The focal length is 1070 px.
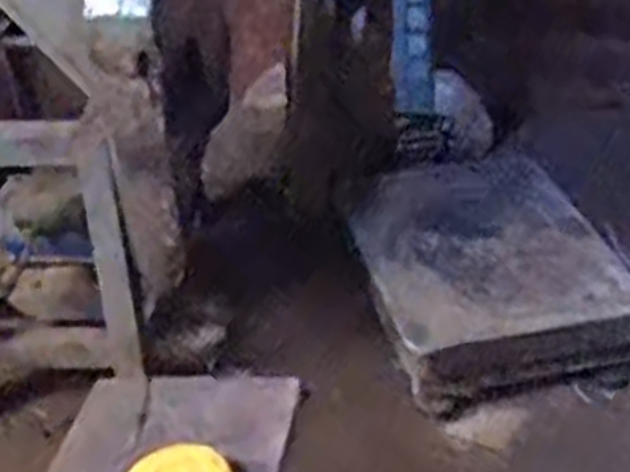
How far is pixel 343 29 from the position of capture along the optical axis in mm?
1592

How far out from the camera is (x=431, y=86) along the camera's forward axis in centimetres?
157.8

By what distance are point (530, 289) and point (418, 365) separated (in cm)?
18.7

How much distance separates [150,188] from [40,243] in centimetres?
27.7

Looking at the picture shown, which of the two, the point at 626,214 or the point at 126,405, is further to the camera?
the point at 626,214

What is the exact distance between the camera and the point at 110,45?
3.553 ft

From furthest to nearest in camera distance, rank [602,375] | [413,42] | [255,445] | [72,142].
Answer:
[413,42] > [602,375] > [72,142] > [255,445]

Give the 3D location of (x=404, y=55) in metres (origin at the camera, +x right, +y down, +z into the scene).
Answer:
(0.132, -0.268, 1.564)

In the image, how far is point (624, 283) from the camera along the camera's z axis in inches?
51.22

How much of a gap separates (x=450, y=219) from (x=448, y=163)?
0.193 metres

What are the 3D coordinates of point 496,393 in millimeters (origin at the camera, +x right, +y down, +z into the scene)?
(214, 184, 1254)

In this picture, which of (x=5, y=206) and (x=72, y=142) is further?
(x=5, y=206)

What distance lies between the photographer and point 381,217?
4.475 feet

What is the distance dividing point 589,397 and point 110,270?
58.5 cm

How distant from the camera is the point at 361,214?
1.371 meters

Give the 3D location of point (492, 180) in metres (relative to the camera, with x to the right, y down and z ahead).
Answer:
(0.246, -0.076, 1.470)

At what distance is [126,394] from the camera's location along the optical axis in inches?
26.26

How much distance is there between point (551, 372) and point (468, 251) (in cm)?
19.0

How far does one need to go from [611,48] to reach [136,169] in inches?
32.14

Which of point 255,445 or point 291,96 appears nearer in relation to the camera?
point 255,445

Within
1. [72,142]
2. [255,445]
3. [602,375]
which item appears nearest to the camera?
[255,445]

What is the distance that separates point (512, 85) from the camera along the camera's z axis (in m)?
1.661

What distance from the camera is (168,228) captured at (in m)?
1.194
